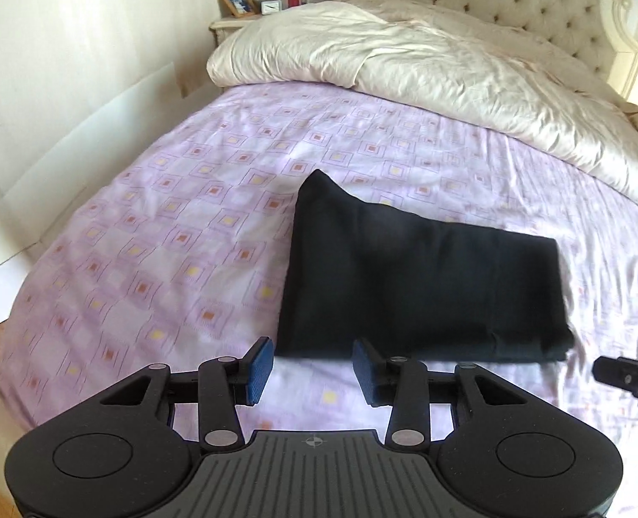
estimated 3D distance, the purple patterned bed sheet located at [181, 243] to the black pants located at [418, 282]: 25.2 cm
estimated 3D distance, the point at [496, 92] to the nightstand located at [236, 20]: 139.4 cm
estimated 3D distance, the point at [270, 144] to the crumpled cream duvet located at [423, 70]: 34.0 cm
